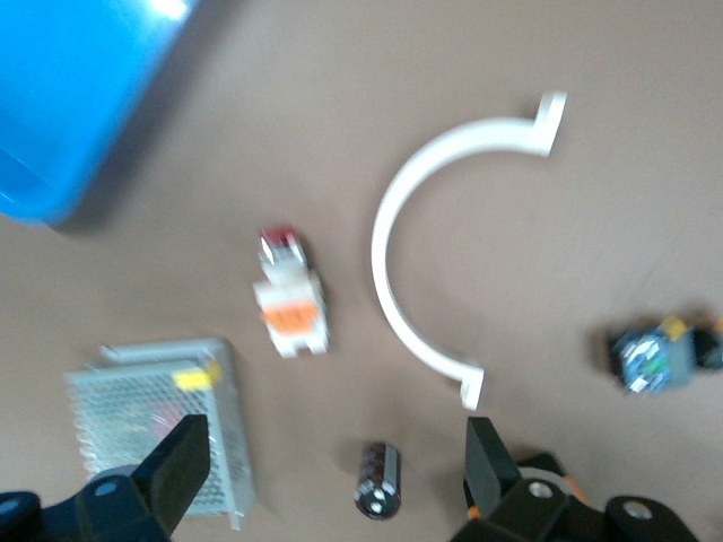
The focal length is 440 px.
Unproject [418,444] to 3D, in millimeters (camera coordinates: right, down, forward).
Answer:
(39, 122, 317)

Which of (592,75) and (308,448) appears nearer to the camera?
(592,75)

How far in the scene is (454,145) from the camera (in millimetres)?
259

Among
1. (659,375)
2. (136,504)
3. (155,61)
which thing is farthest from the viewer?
(155,61)

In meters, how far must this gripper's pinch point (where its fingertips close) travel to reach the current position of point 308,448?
0.177

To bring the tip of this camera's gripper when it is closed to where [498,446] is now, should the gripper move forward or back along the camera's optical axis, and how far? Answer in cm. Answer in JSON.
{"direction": "back", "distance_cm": 3.6}

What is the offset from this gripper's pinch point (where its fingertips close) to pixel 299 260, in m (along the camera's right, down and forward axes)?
(-0.031, -0.072, 0.116)

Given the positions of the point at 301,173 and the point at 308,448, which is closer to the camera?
the point at 301,173

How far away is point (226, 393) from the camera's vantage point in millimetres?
304

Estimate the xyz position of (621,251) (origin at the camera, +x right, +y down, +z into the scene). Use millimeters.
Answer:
(167, -16, 282)

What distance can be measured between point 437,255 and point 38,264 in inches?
11.43

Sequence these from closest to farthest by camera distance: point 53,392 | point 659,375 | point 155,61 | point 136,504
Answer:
point 136,504, point 659,375, point 155,61, point 53,392

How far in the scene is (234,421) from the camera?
1.022 feet

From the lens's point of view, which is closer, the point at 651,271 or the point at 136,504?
the point at 136,504

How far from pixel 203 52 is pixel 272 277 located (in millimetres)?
154

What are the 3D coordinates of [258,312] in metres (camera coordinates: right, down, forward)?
(-0.076, 0.026, 0.311)

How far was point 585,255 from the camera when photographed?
0.285m

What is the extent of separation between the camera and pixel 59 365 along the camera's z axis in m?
0.333

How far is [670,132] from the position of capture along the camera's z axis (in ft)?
0.880

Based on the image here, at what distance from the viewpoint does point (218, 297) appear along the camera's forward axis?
312 mm

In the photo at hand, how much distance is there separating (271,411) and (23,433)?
206mm

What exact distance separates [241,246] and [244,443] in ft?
0.478

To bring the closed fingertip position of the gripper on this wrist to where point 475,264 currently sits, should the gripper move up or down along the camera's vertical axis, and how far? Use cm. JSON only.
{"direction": "up", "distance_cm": 7.0}

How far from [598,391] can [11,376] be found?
43.7 centimetres

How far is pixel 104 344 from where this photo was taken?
32.6cm

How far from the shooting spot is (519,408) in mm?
305

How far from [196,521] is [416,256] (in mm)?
272
